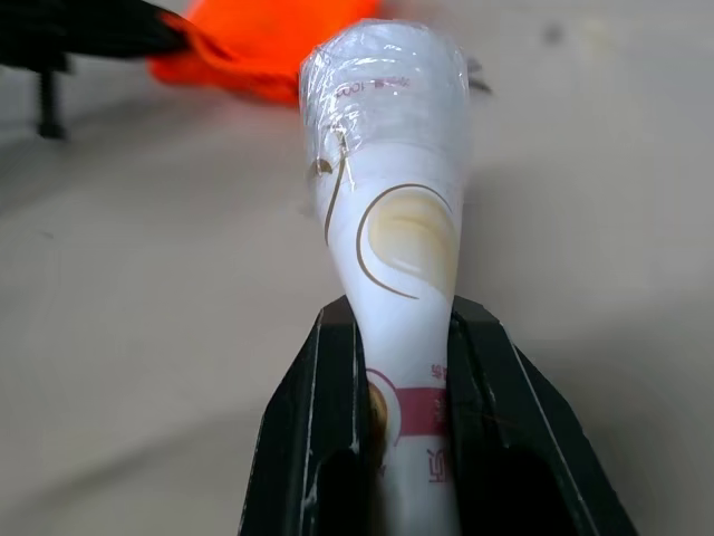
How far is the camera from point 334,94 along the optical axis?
0.112 meters

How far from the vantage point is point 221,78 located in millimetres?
240

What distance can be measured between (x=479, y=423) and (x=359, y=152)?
59 millimetres

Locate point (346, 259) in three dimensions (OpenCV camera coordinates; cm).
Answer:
(-0.1, -0.1, 7.7)

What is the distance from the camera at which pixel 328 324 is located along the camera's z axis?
7.3cm

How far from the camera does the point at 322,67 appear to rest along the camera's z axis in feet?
0.393

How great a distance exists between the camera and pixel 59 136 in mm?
236

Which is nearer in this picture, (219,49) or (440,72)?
(440,72)

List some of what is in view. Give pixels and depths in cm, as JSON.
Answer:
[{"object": "white tube", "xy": [389, 239], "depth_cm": 7.4}]

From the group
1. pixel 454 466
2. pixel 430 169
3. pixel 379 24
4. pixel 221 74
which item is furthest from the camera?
pixel 221 74

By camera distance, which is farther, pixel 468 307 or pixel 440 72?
pixel 440 72

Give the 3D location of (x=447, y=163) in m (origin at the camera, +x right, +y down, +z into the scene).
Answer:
(0.021, -0.022, 0.093)

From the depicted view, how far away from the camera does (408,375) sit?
0.064 m

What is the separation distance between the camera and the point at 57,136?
0.770ft

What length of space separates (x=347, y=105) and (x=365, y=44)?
0.023 m

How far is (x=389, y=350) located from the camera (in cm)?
6.5

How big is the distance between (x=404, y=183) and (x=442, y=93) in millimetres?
42
